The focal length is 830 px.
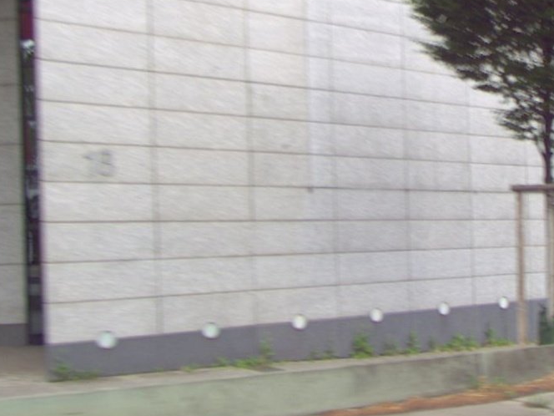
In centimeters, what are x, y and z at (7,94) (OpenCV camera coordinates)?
(-458, -185, 1490)

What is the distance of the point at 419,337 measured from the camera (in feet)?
45.1

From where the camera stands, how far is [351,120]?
13360 millimetres

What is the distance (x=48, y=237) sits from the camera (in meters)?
10.8

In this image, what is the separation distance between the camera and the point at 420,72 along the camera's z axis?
46.6 feet

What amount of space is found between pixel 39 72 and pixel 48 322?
9.96 feet

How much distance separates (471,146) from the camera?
48.2 ft

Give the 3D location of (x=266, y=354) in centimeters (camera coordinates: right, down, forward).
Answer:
(-13, 208, 1218)

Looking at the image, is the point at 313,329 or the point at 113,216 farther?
the point at 313,329

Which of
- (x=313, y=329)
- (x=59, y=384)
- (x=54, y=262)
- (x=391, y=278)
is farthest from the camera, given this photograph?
(x=391, y=278)

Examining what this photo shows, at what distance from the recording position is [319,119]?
13.1m

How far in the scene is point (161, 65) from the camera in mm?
11757

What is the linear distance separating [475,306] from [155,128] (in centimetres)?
648

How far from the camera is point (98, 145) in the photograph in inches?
442

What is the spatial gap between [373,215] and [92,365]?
5071mm

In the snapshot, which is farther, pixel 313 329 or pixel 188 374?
pixel 313 329

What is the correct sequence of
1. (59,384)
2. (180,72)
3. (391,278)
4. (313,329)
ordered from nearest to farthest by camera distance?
(59,384) < (180,72) < (313,329) < (391,278)

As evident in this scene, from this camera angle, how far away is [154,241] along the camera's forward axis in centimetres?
1153

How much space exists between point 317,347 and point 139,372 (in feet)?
9.48

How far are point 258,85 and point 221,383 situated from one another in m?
4.54

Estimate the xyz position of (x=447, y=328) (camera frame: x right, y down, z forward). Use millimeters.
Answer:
(2968, 2011, 14096)

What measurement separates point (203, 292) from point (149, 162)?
74.6 inches

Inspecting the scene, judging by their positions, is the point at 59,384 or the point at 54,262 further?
the point at 54,262
